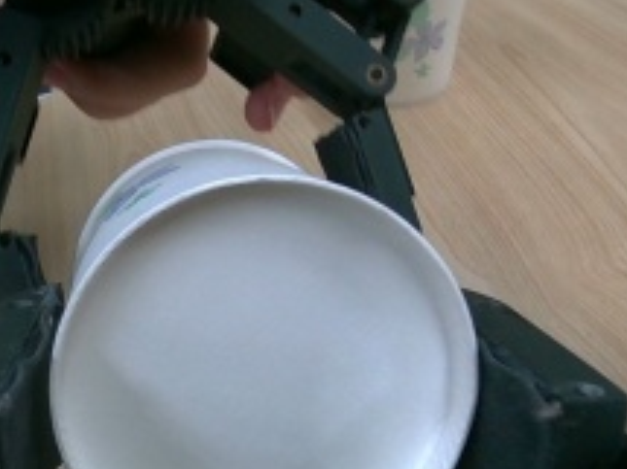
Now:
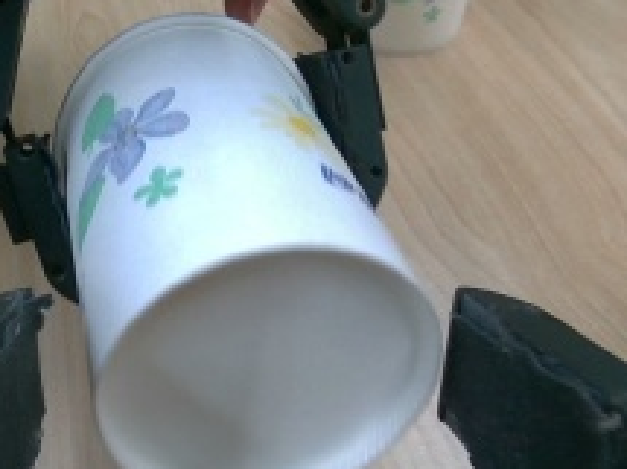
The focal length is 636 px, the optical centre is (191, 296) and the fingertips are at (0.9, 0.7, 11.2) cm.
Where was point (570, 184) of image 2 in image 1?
[553, 220]
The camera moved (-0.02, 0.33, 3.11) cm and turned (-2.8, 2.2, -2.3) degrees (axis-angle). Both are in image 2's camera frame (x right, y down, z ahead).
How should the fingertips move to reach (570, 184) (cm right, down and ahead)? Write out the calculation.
In image 1: (553, 220)
Lens distortion: small
With the camera's turn undone = (553, 220) rotated by (2.8, -2.2, 2.3) degrees = (527, 204)
Shift in x = 527 - 570 = -43 px
Pixels from centre = 527 - 191 = 336 px
Depth = (focal length · move right - pixels from centre · move ahead) / shift = (636 · (-0.02) - 336 · 3.11) / (-43) = (-12.72 - 1044.96) / (-43) = -1057.68 / (-43) = 24.6 cm
Right of the camera ≈ 14.8 cm
Down from the camera ≈ -4.3 cm
From the fingertips = (right, down, depth) - fingertips = (14.8, -4.3, 24.6) - (0.9, 0.7, 11.2) = (13.9, -5.0, 13.4) cm
Would closing now pinch that exact spot? no
